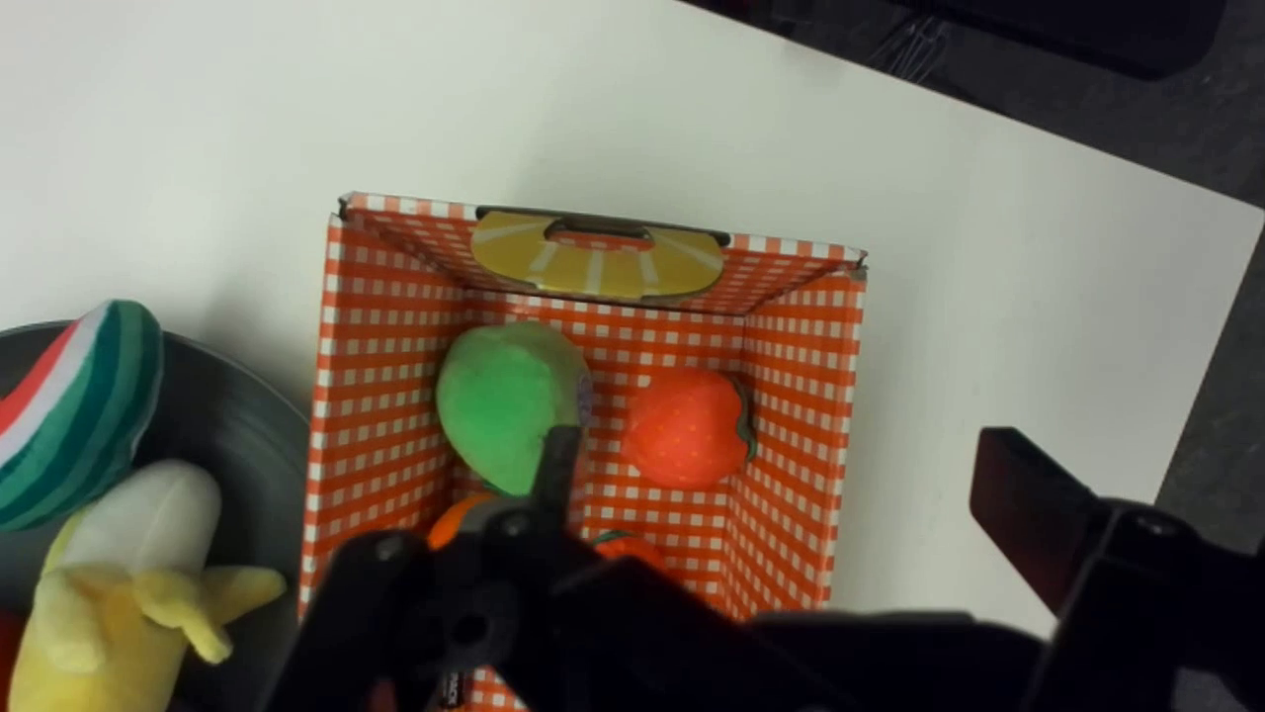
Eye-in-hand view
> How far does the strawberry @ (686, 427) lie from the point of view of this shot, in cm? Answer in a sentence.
In camera coordinates, the strawberry @ (686, 427) has a depth of 28.6 centimeters.
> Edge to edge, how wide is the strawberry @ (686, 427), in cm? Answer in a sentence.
A grasp on the strawberry @ (686, 427) requires a jaw opening of about 4.7 centimeters.
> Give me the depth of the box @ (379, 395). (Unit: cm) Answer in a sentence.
Seen from the camera, the box @ (379, 395) lies at a depth of 27.4 centimeters.
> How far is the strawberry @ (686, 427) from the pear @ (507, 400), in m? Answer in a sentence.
A straight line from the strawberry @ (686, 427) to the pear @ (507, 400) would be 0.071 meters long.
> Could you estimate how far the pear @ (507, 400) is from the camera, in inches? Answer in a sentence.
The distance between the lens and the pear @ (507, 400) is 11.0 inches.
